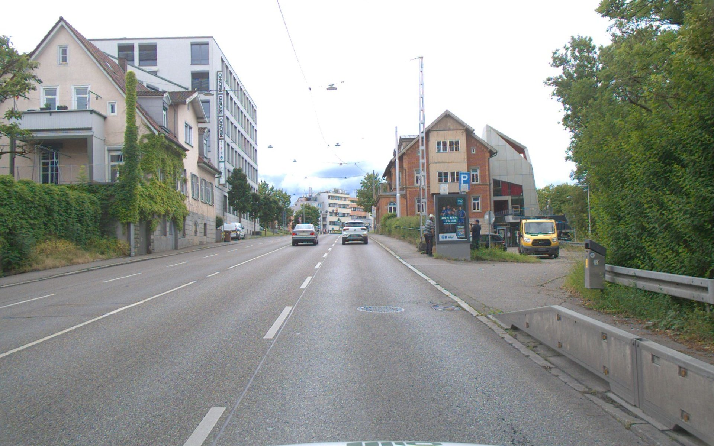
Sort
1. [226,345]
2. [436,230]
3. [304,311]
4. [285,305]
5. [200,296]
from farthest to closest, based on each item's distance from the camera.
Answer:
[436,230], [200,296], [285,305], [304,311], [226,345]

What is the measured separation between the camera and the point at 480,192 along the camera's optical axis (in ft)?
240

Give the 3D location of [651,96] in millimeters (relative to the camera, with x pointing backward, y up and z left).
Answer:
(-10084, 1973, -4844)

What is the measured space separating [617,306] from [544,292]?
2757mm

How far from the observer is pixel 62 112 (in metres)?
34.4

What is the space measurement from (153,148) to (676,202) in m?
32.6

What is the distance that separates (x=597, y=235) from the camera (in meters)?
12.0

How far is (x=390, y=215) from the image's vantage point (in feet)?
216

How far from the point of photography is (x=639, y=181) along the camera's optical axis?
10.5 metres

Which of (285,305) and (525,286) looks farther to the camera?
(525,286)

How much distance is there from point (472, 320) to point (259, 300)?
174 inches

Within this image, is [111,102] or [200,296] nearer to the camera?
[200,296]

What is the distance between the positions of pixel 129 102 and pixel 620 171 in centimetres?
2725

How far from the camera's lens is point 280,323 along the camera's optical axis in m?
9.05

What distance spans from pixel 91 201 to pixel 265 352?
26212 mm

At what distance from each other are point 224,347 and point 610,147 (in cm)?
784

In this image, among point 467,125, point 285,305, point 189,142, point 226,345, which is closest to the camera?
point 226,345

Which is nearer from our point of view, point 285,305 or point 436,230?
point 285,305

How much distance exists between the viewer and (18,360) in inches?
265

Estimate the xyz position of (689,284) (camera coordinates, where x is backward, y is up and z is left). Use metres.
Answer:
(-8.49, -0.88, -4.62)

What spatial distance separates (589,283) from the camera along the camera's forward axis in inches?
434

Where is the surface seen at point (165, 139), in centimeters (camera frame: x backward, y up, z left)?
(-3710, 471, 1218)

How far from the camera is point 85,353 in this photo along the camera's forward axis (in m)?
7.10
